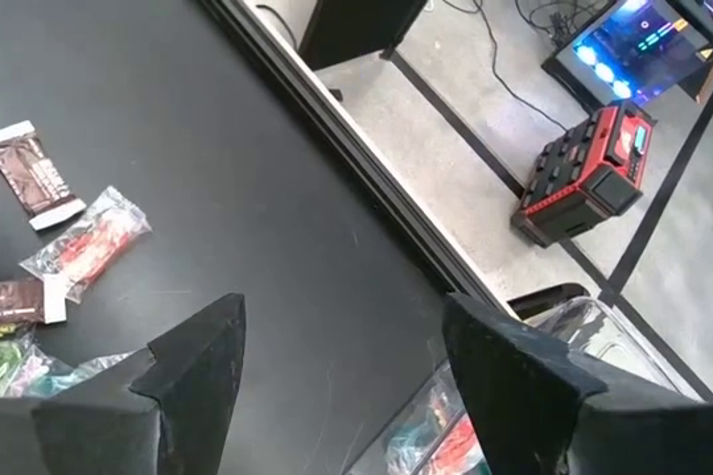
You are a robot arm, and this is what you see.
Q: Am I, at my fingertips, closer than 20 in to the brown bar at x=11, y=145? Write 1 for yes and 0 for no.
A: 1
